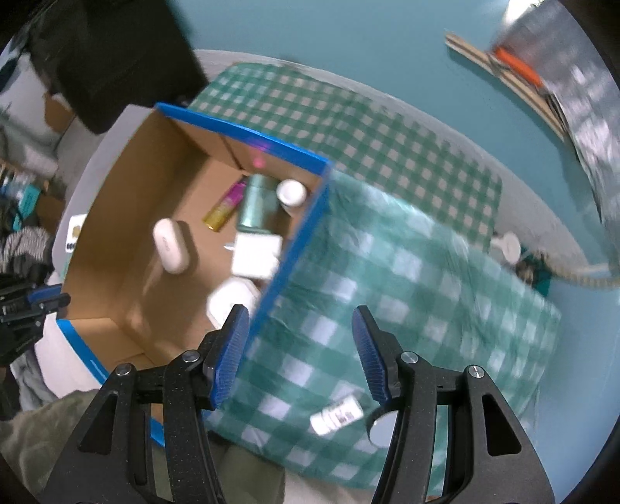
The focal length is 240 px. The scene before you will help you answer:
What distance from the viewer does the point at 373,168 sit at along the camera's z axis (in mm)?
640

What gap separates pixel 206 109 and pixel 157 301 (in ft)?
2.473

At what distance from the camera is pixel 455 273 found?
259mm

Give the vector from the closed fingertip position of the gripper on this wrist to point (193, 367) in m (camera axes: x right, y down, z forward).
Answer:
(-0.037, 0.003, -0.060)

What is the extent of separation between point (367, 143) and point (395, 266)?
0.517m

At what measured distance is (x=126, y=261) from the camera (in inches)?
11.09

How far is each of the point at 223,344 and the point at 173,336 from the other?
0.799 ft

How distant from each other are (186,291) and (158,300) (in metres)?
0.050

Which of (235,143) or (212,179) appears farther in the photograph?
(212,179)

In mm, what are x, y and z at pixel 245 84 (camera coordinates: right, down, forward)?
(-207, -628, 730)

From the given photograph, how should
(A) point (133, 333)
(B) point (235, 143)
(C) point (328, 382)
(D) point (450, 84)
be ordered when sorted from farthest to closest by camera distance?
1. (D) point (450, 84)
2. (A) point (133, 333)
3. (C) point (328, 382)
4. (B) point (235, 143)

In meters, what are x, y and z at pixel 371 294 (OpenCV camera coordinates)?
(0.082, 0.050, 0.265)

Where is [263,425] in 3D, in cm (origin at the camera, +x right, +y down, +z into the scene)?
(-4.7, 22.4, 24.4)

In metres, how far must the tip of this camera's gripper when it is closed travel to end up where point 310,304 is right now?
0.140

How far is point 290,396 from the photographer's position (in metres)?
0.250

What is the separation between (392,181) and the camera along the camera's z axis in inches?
25.00

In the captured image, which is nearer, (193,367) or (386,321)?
(193,367)

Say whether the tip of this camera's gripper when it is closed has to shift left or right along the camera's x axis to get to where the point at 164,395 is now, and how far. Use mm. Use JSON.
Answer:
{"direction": "left", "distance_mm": 42}

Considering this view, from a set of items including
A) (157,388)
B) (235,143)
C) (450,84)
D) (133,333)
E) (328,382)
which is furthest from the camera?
(450,84)

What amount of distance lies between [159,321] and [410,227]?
13.76 inches

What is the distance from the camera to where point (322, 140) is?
65.2 cm

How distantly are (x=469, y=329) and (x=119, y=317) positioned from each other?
19.59 inches

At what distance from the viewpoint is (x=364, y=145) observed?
0.645 metres

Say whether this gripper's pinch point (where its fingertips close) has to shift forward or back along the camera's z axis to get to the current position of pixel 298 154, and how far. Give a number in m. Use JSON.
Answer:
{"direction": "forward", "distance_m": 0.052}

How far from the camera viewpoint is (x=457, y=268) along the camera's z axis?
0.260m

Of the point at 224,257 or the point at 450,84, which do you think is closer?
the point at 224,257

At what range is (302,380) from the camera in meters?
0.253
